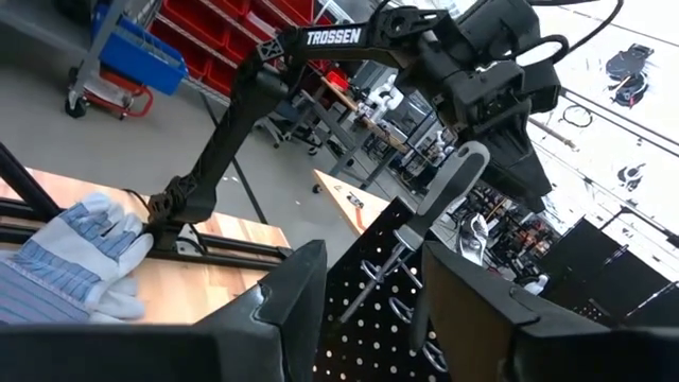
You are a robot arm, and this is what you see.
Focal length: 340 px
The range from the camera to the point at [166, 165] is 91.4 inches.
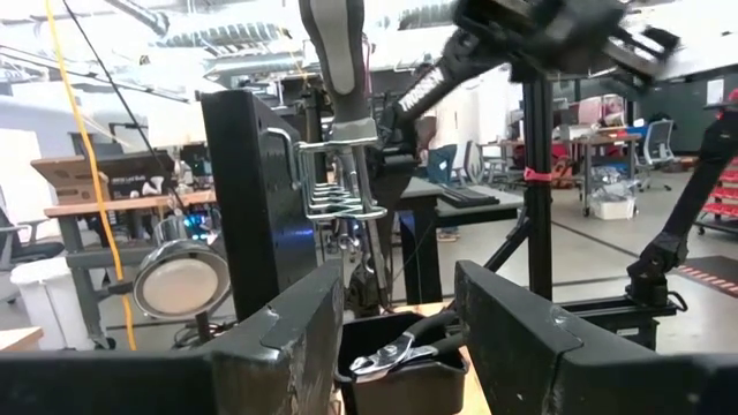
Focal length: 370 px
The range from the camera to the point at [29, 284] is 91.1 inches.
